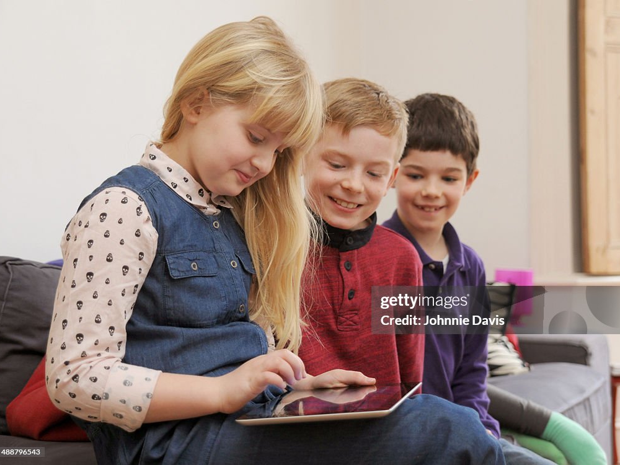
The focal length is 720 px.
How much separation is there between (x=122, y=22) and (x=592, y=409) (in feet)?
6.56

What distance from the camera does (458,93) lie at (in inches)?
152

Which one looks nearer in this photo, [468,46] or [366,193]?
[366,193]

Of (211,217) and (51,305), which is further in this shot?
(51,305)

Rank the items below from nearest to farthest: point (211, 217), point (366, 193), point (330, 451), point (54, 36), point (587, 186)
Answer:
point (330, 451)
point (211, 217)
point (366, 193)
point (54, 36)
point (587, 186)

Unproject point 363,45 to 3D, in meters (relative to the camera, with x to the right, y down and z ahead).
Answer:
(0.30, -1.06, 4.06)

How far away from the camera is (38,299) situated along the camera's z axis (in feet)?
4.63

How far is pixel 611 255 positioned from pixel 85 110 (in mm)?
2881

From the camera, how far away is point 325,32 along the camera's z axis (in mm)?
3488

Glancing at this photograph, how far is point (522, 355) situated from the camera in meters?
3.11

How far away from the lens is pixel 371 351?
140 cm

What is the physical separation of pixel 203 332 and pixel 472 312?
2.88 ft

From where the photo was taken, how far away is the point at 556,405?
2.24m

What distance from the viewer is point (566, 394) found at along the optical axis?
2.40 metres

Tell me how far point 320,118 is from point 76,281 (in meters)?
0.45

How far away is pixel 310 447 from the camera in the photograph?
0.87m

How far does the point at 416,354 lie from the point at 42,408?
0.72m

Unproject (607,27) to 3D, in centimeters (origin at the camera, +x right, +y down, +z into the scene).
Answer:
(155, -107, 373)

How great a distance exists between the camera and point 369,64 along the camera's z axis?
4043mm

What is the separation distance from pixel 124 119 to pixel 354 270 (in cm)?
98

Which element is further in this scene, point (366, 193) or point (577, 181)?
point (577, 181)

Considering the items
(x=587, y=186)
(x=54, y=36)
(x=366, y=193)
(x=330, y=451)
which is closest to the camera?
(x=330, y=451)

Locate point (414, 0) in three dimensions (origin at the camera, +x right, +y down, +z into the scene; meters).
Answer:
(0.58, -1.28, 3.97)
